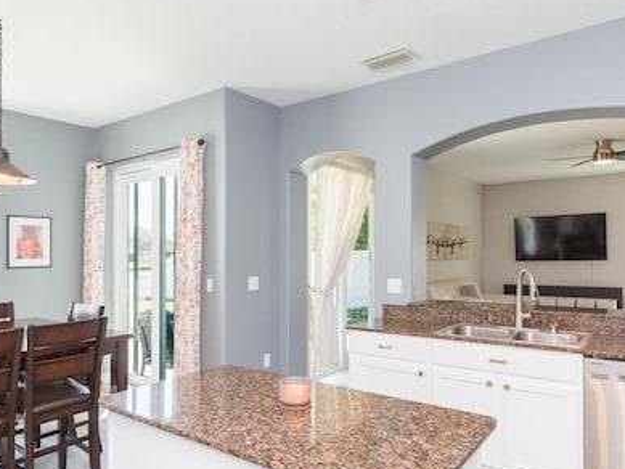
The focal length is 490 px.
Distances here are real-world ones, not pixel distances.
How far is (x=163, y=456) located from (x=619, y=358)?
219cm

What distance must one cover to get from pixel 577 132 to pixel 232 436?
17.0ft

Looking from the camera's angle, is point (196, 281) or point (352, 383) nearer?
point (352, 383)

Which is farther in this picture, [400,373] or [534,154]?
[534,154]

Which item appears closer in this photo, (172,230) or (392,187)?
(392,187)

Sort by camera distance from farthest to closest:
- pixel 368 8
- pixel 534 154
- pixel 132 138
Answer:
pixel 534 154
pixel 132 138
pixel 368 8

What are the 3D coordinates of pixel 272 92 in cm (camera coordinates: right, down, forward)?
(-34, -116, 411)

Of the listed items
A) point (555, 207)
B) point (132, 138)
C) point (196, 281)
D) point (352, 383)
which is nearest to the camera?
point (352, 383)

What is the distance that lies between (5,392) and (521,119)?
338 cm

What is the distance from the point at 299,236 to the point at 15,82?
8.60 ft

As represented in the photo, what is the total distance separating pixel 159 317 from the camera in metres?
4.63

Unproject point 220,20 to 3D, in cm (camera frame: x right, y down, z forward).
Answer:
(-53, -122, 288)

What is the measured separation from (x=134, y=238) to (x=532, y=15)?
389 centimetres

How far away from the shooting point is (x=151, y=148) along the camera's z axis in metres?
4.60

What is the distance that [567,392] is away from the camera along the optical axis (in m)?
2.57

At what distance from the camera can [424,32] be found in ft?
10.3

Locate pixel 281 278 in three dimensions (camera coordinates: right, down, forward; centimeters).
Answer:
(-29, 41, 441)

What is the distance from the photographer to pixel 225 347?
390 cm

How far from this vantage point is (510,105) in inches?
131

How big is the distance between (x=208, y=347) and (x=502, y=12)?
3121 mm

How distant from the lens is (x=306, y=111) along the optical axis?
434cm

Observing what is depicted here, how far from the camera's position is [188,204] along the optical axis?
13.3 ft

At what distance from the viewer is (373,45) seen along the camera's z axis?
3.28m
